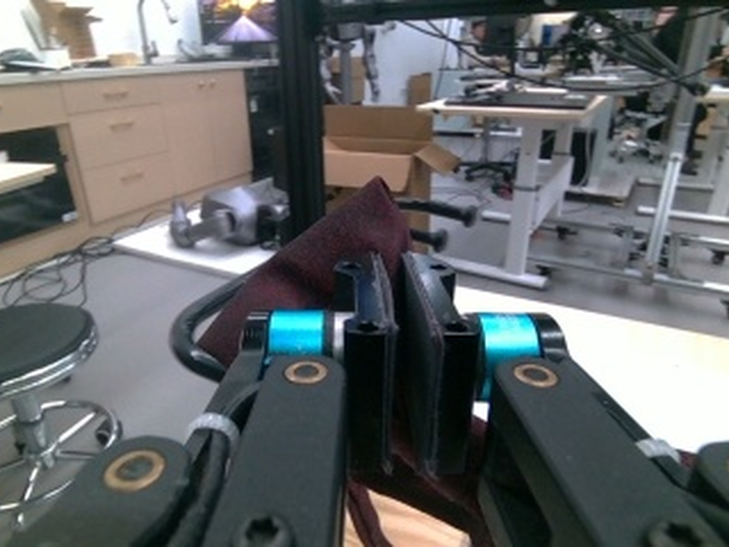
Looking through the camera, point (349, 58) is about 3.42 m away.
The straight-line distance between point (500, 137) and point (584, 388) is 4.03 m.
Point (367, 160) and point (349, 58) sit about 1.86 m from each other.
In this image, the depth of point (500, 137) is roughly 3.83 m.
